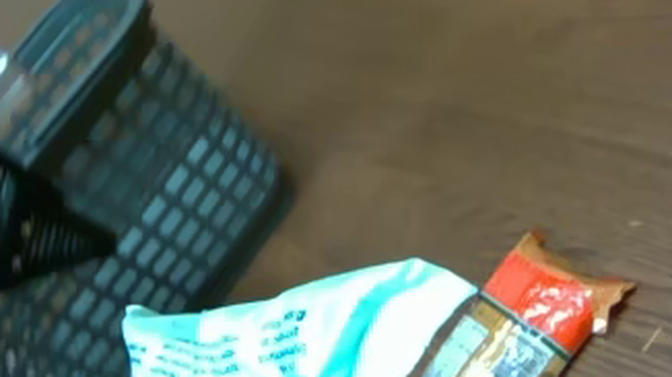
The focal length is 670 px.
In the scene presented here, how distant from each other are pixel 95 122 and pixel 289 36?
1.544ft

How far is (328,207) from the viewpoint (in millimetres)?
718

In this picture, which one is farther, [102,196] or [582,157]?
[102,196]

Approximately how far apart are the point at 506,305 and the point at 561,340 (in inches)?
1.78

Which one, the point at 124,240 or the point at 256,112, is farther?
the point at 256,112

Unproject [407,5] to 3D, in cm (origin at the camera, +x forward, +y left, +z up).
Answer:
(84.4, -9.0, 23.3)

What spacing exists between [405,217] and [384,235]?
2.6 centimetres

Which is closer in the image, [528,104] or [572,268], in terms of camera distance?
[572,268]

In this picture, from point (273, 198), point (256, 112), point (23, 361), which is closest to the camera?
point (23, 361)

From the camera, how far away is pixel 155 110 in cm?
61.9

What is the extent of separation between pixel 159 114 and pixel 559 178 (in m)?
0.362

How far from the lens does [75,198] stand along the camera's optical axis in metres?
0.598

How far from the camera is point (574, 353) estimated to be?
45.3 cm

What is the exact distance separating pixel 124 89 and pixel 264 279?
0.249 metres

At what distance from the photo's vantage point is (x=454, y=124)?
667 millimetres

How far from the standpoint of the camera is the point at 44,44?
0.730 meters

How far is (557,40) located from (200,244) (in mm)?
412

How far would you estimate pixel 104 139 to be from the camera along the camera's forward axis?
0.596 metres

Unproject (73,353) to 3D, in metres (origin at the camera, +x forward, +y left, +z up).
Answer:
(0.644, 0.253, -0.159)

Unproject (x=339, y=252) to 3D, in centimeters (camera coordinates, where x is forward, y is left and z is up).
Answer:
(66.9, -0.3, -6.3)

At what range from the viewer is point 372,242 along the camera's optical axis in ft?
2.130

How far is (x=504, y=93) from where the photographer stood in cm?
64.8

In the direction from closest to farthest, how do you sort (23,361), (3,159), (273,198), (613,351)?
(3,159) → (613,351) → (23,361) → (273,198)
